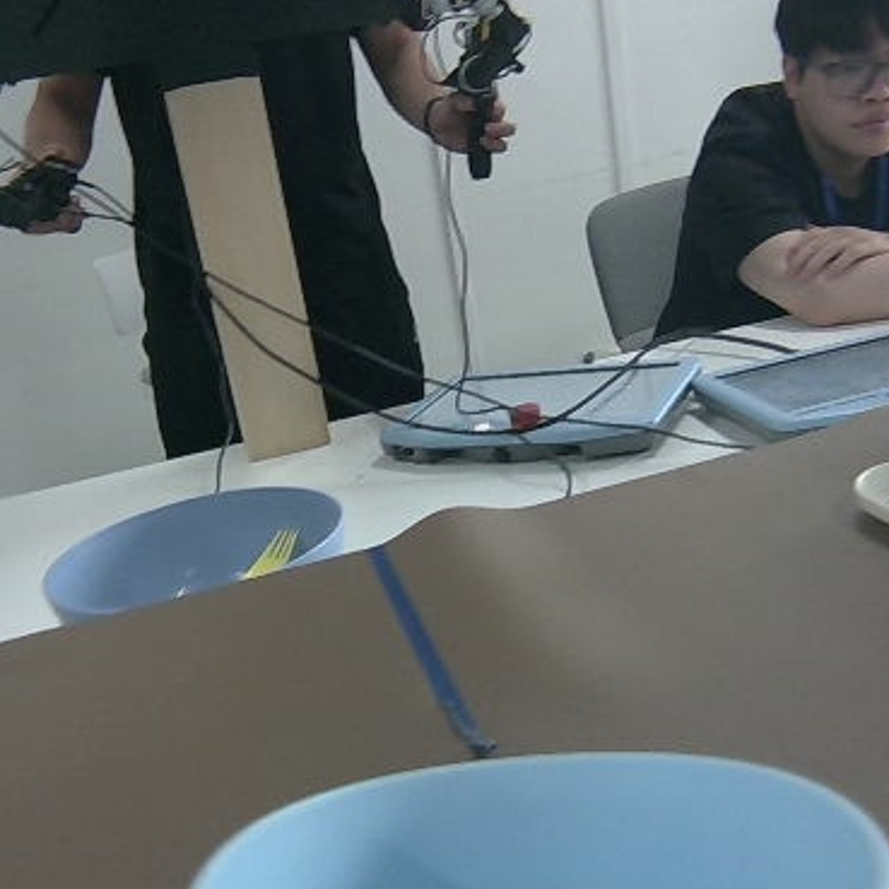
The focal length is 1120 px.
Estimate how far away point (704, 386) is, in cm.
111.6
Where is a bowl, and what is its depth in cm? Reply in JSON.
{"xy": [196, 545], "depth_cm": 81.2}
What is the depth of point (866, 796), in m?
0.378
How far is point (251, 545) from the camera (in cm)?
81.3
